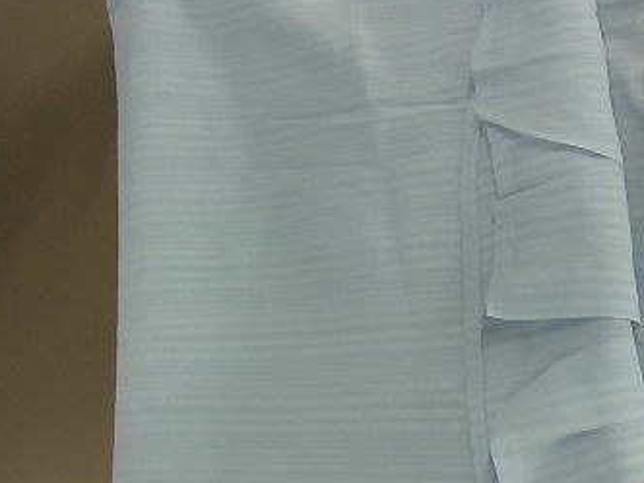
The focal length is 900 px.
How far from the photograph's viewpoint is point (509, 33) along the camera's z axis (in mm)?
376

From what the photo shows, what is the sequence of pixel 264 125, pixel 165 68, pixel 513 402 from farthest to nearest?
1. pixel 165 68
2. pixel 264 125
3. pixel 513 402

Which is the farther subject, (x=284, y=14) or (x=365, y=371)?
(x=284, y=14)

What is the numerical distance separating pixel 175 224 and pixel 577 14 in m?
0.214

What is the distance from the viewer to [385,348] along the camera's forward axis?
380 millimetres

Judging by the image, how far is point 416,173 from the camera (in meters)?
0.393

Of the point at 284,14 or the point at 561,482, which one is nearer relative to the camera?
the point at 561,482

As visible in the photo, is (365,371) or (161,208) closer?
(365,371)

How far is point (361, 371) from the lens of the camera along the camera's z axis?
1.258 ft

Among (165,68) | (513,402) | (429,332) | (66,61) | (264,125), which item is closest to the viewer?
(513,402)

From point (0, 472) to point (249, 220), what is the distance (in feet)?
0.658

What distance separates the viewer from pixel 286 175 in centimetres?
42.9

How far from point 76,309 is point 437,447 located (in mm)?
232

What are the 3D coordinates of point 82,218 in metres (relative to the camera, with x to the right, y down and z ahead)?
(-0.134, -0.013, 0.513)

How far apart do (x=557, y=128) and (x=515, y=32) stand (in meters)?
0.052

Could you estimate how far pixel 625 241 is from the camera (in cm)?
32.5

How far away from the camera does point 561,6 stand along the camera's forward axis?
363 mm

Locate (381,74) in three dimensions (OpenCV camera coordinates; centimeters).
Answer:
(2.7, -7.7, 41.2)

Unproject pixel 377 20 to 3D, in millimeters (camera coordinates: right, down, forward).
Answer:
(26, -105, 425)

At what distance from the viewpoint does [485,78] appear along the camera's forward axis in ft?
1.241

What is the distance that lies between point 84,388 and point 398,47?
0.239 metres

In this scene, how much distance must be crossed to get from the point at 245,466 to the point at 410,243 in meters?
0.123

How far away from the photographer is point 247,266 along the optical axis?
42.8 centimetres
